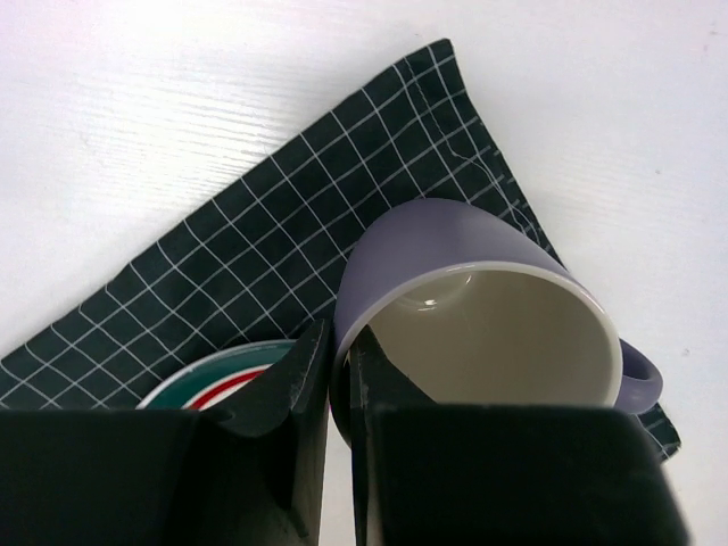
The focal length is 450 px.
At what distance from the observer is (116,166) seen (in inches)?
8.45

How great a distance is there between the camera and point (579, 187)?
23.8 cm

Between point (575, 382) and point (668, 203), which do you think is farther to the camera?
point (668, 203)

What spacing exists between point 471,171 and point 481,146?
0.01m

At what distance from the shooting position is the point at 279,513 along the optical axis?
73mm

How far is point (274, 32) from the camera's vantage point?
0.20 metres

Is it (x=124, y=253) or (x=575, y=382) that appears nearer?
(x=575, y=382)

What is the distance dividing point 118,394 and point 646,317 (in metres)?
0.31

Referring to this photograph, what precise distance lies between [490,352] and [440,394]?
0.088 ft

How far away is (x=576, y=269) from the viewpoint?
0.25 meters

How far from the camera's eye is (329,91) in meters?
0.21

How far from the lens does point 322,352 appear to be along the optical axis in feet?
0.37

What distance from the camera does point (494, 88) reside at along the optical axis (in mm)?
220

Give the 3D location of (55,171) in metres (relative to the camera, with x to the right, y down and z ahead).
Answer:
(-0.147, -0.053, 0.213)

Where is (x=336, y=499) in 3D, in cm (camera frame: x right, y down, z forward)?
(-1.4, 13.6, 27.3)

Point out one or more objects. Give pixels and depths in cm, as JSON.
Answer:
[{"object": "purple mug", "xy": [455, 243], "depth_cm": 12.4}]

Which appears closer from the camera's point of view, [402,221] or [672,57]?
[402,221]

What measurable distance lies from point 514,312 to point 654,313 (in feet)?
0.48
